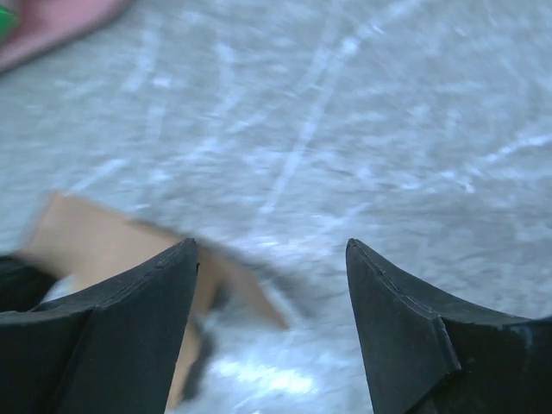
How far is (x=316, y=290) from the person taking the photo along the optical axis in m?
0.297

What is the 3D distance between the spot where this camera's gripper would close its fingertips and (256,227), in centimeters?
18.2

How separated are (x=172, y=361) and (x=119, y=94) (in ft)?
1.374

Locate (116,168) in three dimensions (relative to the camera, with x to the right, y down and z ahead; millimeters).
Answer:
(-201, -44, 409)

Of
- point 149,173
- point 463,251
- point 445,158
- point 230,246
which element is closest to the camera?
point 463,251

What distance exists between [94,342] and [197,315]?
0.894 ft

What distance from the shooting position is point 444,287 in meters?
0.265

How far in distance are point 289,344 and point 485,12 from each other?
1.148 feet

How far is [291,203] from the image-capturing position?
0.325 m

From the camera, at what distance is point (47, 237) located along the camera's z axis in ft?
0.890

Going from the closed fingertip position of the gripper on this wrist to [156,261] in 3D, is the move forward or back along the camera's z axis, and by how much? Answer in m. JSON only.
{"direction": "back", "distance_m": 0.037}

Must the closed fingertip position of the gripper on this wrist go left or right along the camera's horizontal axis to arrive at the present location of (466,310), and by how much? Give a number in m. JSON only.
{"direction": "right", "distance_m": 0.045}

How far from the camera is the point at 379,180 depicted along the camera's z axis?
0.303 metres

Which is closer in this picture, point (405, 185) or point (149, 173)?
point (405, 185)

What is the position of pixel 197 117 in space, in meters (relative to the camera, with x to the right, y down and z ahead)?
(-0.097, -0.100, 0.387)

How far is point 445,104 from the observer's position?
0.301m

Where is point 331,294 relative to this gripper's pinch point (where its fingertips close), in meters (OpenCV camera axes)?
(0.048, 0.058, 0.142)

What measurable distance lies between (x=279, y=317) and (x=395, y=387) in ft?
0.742

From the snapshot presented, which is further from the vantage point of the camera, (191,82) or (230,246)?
(191,82)

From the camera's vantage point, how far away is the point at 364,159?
0.312m

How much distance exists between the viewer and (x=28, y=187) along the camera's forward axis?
0.453 m

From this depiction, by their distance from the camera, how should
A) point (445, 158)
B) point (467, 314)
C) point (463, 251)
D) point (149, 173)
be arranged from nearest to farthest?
point (467, 314) < point (463, 251) < point (445, 158) < point (149, 173)

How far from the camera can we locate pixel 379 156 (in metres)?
0.308

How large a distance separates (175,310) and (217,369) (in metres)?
0.221

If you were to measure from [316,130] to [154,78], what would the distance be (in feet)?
0.764

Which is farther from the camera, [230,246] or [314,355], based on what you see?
[230,246]

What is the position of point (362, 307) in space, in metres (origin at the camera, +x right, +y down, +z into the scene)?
(0.028, 0.036, 0.118)
